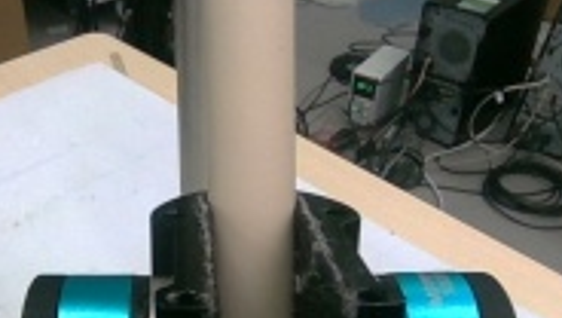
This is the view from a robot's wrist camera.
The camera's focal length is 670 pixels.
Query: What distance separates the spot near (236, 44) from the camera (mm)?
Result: 100 millimetres.
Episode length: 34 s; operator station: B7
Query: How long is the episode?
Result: The episode is 34 seconds long.
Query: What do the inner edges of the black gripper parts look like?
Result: They look rough and uneven, with pale, speckled marks along them.
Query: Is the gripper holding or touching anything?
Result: It seems to have a beige upright cylinder, like a tube or pole, between its black jaws.
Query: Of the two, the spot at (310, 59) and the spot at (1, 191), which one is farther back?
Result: Looks like the spot at (310, 59).
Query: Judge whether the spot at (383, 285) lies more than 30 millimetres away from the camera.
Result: Yep
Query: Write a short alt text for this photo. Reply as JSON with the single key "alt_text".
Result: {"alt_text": "A beige cylinder between black gripper parts, with a white-covered table and a clutter of electronics and cables behind"}
